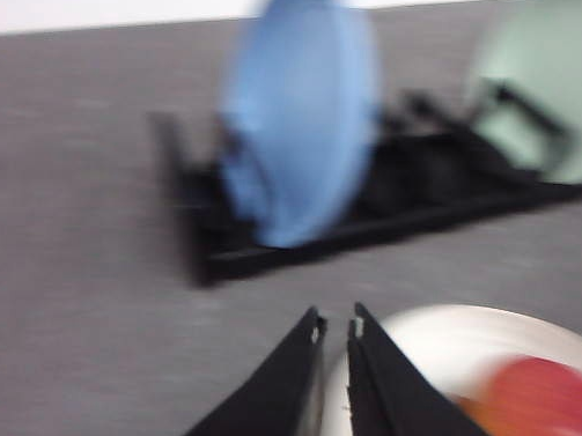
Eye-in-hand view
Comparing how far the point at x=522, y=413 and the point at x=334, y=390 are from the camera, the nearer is the point at x=522, y=413.
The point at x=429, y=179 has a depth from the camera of 45 centimeters.
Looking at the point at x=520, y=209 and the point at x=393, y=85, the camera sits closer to the point at x=520, y=209.
